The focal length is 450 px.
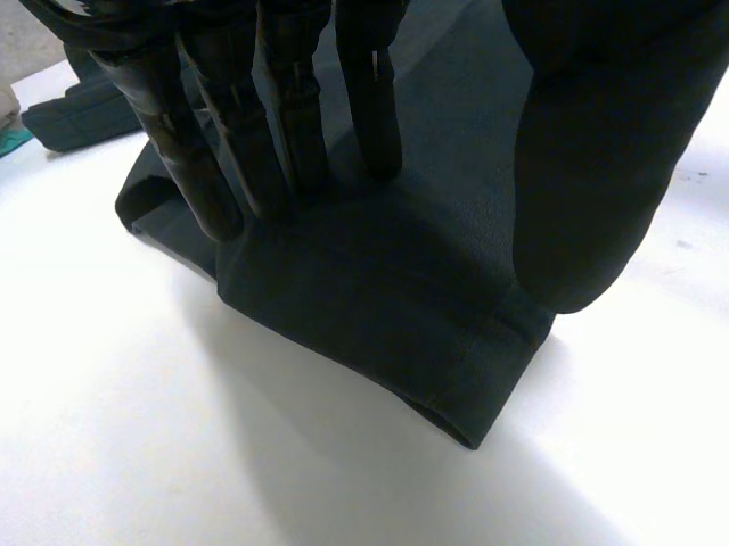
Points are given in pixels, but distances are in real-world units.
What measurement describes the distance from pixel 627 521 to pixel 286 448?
100 mm

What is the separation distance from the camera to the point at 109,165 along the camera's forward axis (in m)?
0.306

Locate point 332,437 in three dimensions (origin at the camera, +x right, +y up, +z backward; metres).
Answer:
(-0.011, -0.053, -0.146)

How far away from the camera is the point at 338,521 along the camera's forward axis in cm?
12.9

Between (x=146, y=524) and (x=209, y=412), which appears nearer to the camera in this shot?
(x=146, y=524)

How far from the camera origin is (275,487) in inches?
5.42

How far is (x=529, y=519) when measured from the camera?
0.402 ft

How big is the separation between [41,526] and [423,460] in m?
0.119

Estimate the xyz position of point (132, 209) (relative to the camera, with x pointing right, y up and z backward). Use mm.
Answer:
(-125, 36, -239)

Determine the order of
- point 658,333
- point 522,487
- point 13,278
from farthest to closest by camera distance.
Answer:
1. point 13,278
2. point 658,333
3. point 522,487

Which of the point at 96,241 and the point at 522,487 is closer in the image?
the point at 522,487

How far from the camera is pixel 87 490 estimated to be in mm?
143

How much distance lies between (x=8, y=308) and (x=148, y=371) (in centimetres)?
10.1

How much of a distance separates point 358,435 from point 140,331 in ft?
0.351

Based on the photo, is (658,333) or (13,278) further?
(13,278)

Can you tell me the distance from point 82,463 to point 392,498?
105mm

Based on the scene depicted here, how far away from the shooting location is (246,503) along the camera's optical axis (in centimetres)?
13.6

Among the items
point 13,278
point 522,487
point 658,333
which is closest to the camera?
point 522,487

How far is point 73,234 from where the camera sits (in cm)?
25.3

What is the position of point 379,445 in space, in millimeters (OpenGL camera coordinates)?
(5, -54, -143)

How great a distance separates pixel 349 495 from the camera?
0.437ft

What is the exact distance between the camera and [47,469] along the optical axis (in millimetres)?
149

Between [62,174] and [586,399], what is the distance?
1.162 ft
